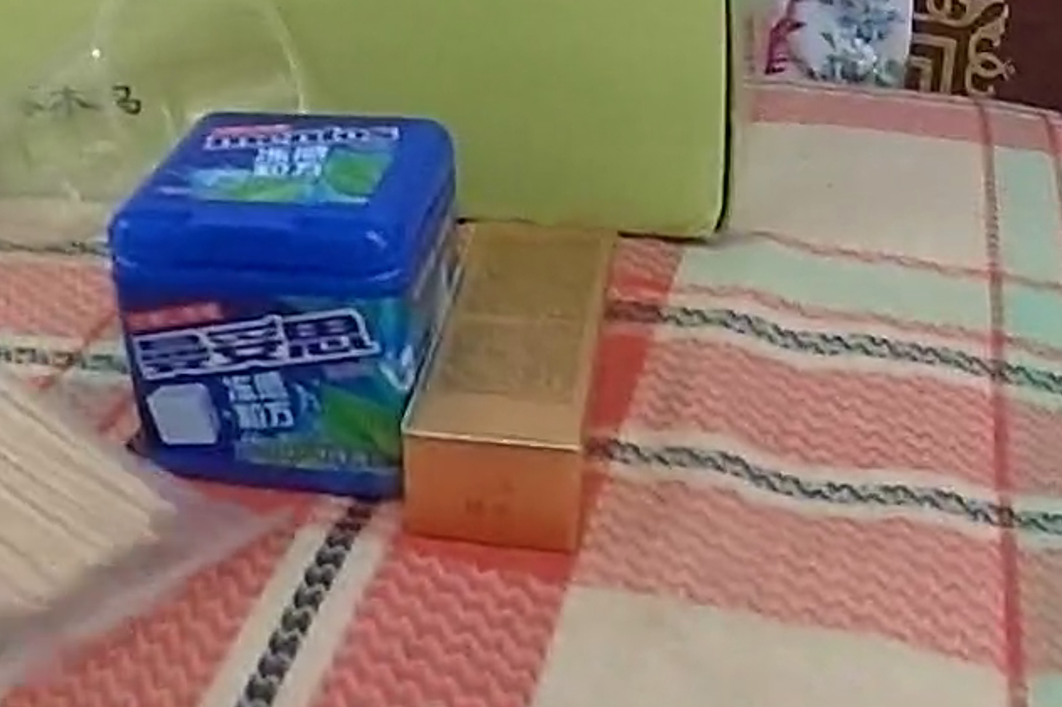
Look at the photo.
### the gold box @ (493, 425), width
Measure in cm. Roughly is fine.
3 centimeters

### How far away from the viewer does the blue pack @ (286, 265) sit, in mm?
207 millimeters

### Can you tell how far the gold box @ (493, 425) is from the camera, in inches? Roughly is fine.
8 inches

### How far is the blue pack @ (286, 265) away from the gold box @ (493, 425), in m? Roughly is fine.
0.04 meters

